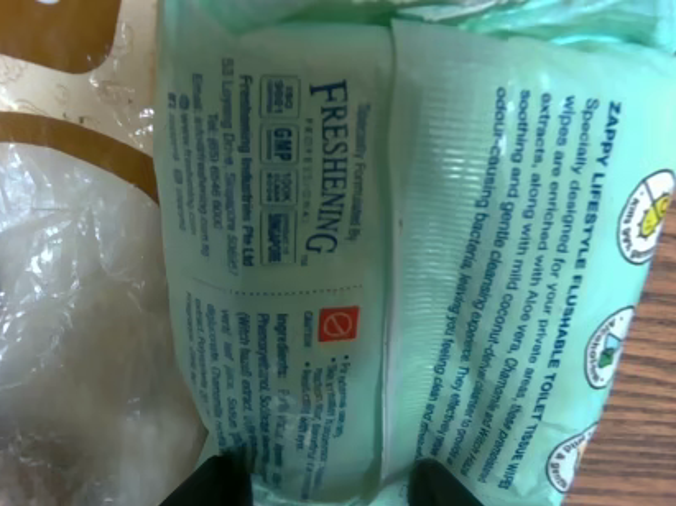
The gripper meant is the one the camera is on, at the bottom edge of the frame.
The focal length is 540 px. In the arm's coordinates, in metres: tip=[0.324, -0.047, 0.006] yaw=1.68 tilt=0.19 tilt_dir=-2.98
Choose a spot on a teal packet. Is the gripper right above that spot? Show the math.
Teal packet: pixel (420, 150)
Where the gripper would land: (320, 485)
Error right in the image ≈ 0.013 m
Error up in the image ≈ 0.058 m
Image right, in the arm's axes = (cos(yaw), sin(yaw)) = (cos(1.68), sin(1.68)) = (-0.109, 0.994)
Image up, in the arm's axes = (-sin(yaw), cos(yaw)) = (-0.994, -0.109)
Move = error right × image right + error up × image up = 0.013 × (-0.109, 0.994) + 0.058 × (-0.994, -0.109) = (-0.059, 0.007) m
New position = tip + move = (0.324, -0.047) + (-0.059, 0.007) = (0.265, -0.040) m
Distance to move = √((-0.059)² + 0.007²) = 0.059 m
Lined up (within 0.02 m)? 0.059 ≥ 0.02, so no
